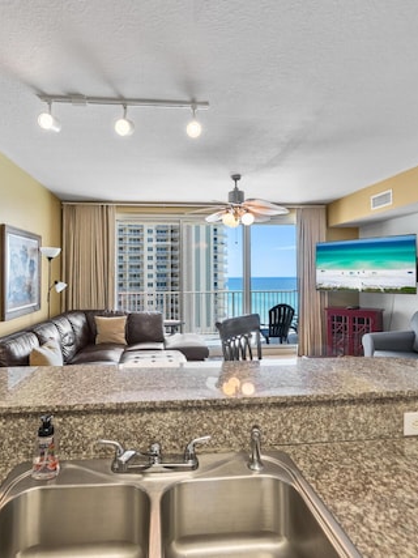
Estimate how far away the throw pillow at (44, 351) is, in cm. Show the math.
Endpoints: (28, 356), (62, 356)
Real span ~ 27.0 cm
Span in pixels = 62 - 28 = 34 px
Focal length ~ 340 px
Depth = focal length * real span / span in pixels = 340 * 27.0 / 34 = 270.0 cm
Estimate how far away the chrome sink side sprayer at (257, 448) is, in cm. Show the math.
Endpoints: (256, 424), (255, 471)
Real span ~ 12.8 cm
Span in pixels = sqrt((256 - 255)**2 + (471 - 424)**2) = 47 px
Depth = focal length * real span / span in pixels = 340 * 12.8 / 47 = 92.6 cm
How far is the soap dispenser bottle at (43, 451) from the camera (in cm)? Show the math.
Endpoints: (45, 415), (45, 480)
Real span ~ 17.1 cm
Span in pixels = 480 - 415 = 65 px
Depth = focal length * real span / span in pixels = 340 * 17.1 / 65 = 89.4 cm
